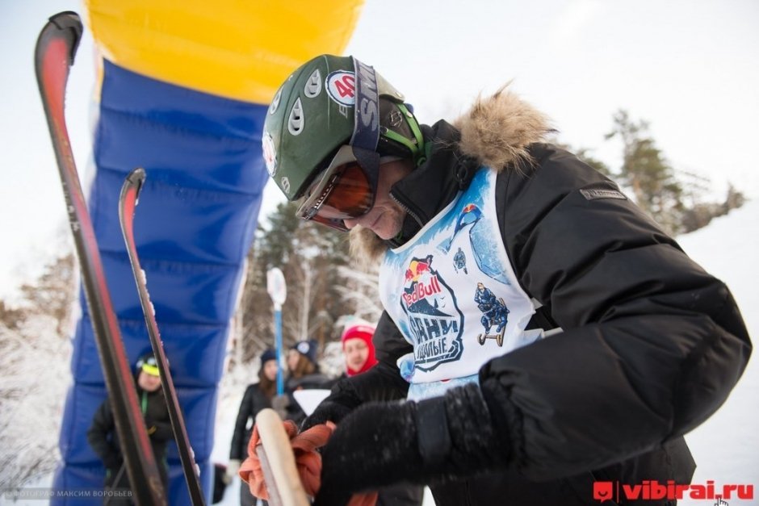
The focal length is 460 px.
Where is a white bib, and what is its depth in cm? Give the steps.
Pixel: (455, 294)
Opposite edges: (439, 394), (481, 168)
Span in the image = sqrt((481 - 439)^2 + (394 - 168)^2) = 230 px
Actual span ≈ 35.7 cm
Distance from the camera = focal length * actual span / span in the image = 460 * 35.7 / 230 = 71.4 cm
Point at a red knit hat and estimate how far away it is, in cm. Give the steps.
Pixel: (366, 339)
Opposite edges: (358, 324), (362, 372)
Span in the image = sqrt((362 - 358)^2 + (372 - 324)^2) = 48 px
Actual span ≈ 23.0 cm
Distance from the camera = focal length * actual span / span in the image = 460 * 23.0 / 48 = 220.4 cm
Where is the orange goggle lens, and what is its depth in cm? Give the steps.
Pixel: (338, 196)
Opposite edges: (304, 219), (366, 177)
Span in the image = sqrt((366 - 304)^2 + (219 - 177)^2) = 75 px
Actual span ≈ 12.7 cm
Distance from the camera = focal length * actual span / span in the image = 460 * 12.7 / 75 = 77.9 cm
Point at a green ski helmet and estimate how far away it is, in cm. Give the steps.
Pixel: (336, 134)
Opposite edges: (299, 215), (368, 66)
Span in the image = sqrt((368 - 299)^2 + (215 - 66)^2) = 164 px
Actual span ≈ 28.4 cm
Distance from the camera = focal length * actual span / span in the image = 460 * 28.4 / 164 = 79.7 cm
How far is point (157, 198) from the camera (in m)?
1.722
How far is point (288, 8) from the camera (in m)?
1.372
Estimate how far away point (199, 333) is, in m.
1.935
